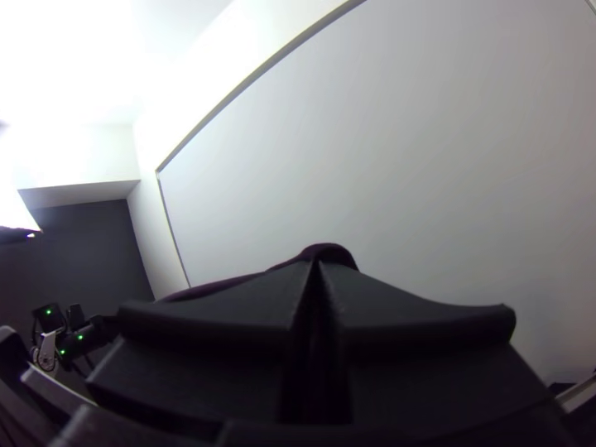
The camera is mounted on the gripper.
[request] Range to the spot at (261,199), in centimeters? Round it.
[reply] 92 cm
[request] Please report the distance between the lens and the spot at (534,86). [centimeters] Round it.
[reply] 43 cm
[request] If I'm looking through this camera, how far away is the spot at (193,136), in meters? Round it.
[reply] 1.09 m
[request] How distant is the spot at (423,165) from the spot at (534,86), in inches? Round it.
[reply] 14 in
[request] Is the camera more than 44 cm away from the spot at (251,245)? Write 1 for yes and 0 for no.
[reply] 1
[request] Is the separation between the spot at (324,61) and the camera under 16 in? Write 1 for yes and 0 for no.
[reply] 0
